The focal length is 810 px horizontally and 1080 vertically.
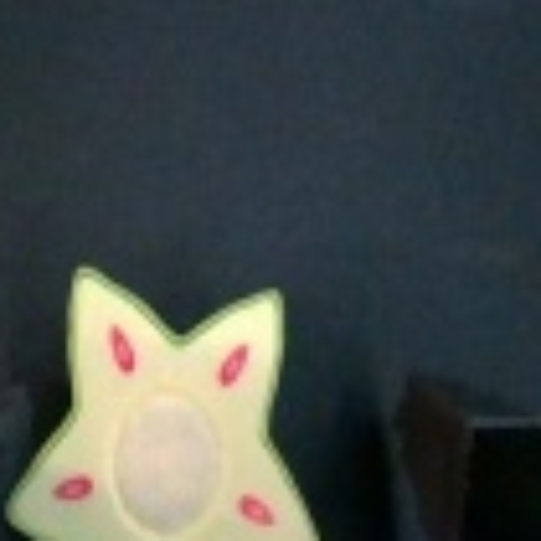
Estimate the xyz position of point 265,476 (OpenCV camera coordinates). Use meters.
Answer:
(-0.001, 0.023, 0.123)

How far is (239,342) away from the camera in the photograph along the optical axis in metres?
0.12

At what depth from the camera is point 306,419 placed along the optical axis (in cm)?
15.3

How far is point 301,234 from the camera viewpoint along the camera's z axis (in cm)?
15.8

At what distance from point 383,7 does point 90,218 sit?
0.220 feet

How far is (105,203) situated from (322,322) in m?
0.04

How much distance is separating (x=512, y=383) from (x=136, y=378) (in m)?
0.08

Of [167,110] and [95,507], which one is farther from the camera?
[167,110]

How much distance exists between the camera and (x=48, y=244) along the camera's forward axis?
148mm

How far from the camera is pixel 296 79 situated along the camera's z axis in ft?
0.53

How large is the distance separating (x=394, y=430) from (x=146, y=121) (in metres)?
0.06

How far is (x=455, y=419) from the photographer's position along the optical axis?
0.13m

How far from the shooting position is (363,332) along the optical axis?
15.7 centimetres

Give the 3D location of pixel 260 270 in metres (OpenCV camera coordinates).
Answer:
(-0.002, 0.000, 0.155)

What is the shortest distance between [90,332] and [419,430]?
0.06 metres

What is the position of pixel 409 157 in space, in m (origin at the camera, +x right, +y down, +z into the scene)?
(0.027, -0.016, 0.164)

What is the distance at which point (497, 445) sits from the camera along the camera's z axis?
0.379 feet

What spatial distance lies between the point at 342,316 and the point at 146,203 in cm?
4.1

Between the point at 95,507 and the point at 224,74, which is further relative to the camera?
the point at 224,74

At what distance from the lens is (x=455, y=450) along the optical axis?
4.99 inches
